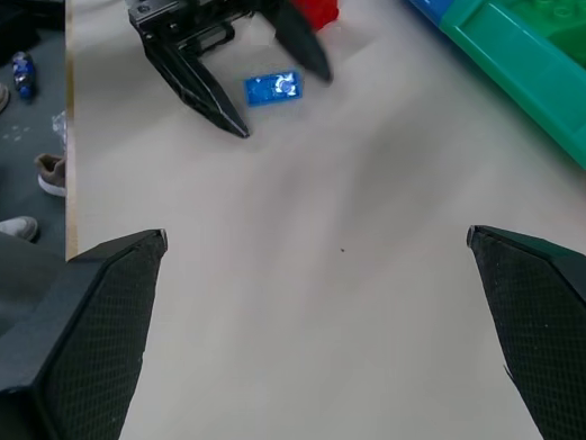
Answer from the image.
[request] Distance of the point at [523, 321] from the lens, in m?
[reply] about 0.081 m
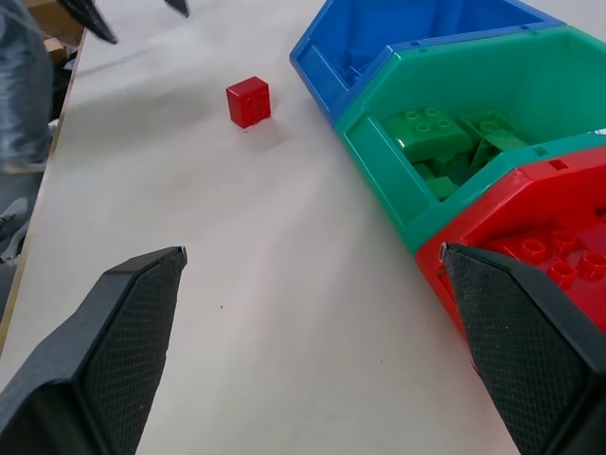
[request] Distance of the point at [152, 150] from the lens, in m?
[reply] about 0.309 m
